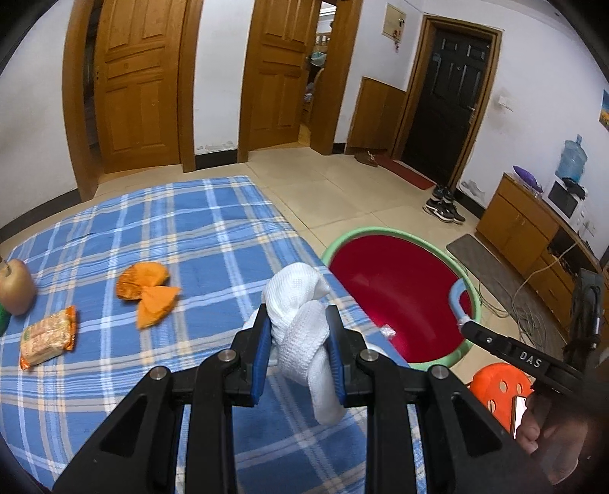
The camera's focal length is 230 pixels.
Please tell me the depth of the spot at x=364, y=440 as seen from the camera. Around 5.2 in
Please tell me the depth of the spot at x=450, y=287 as seen from the camera. Around 12.9 in
Please tell me the depth of the spot at x=140, y=309 as seen from the camera. Around 6.9 in
